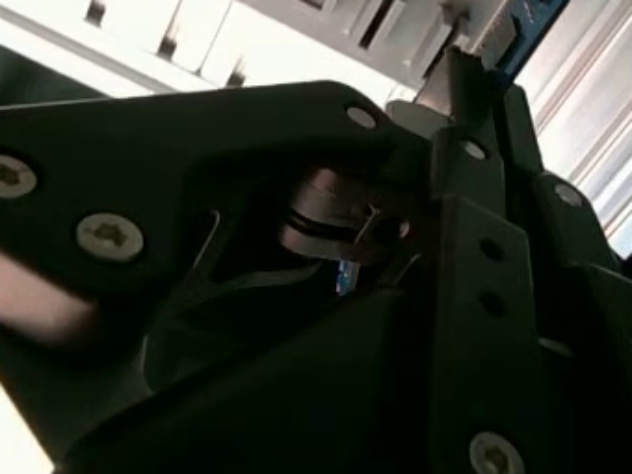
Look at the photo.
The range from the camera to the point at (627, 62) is 368 millimeters.
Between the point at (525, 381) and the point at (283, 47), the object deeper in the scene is the point at (283, 47).
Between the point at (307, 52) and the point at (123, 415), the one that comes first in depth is the point at (123, 415).
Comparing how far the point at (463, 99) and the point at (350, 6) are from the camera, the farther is the point at (350, 6).
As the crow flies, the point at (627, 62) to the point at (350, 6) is 150 millimeters.
